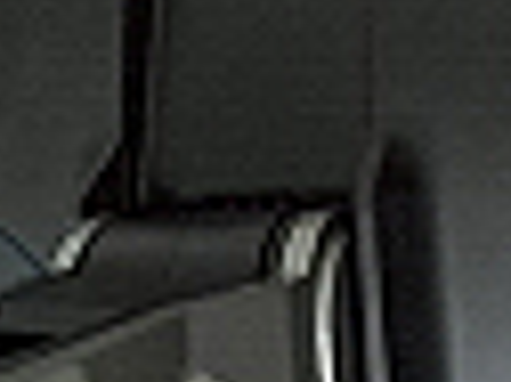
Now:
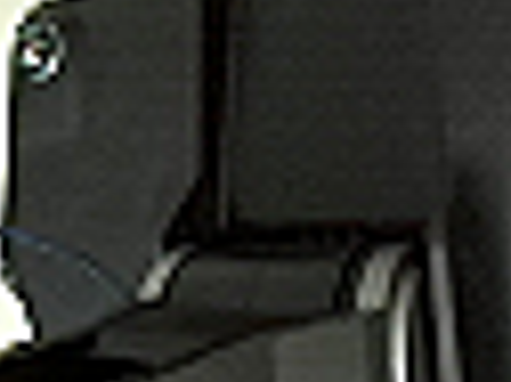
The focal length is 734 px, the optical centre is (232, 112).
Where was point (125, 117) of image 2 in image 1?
[44, 82]
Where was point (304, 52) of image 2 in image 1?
[231, 13]
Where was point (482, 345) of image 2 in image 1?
[409, 313]
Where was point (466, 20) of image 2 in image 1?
out of view
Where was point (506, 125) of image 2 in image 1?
[436, 87]
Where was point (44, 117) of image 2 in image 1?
out of view
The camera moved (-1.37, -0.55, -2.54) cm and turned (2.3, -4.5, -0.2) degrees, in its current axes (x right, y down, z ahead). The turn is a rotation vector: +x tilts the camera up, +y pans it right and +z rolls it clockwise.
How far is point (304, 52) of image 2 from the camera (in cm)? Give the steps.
In image 1: (231, 13)
Lens distortion: small
With the camera's turn undone = (231, 13) rotated by (-2.3, 4.5, 0.2) degrees = (289, 43)
Shift in x = 289 - 304 = -15 px
Pixels from centre = 289 - 232 = 57 px
Depth = (focal length × move right - pixels from centre × move ahead) / shift = (734 × (-1.37) - 57 × (-2.54)) / (-15) = (-1005.58 - (-144.78)) / (-15) = -860.8 / (-15) = 57.4 cm
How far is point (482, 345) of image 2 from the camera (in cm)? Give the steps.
In image 1: (409, 313)
Lens distortion: small
With the camera's turn undone = (409, 313) rotated by (-2.3, 4.5, 0.2) degrees = (473, 351)
Shift in x = 473 - 482 = -9 px, too small to triangulate
Depth ≈ 42.9 cm
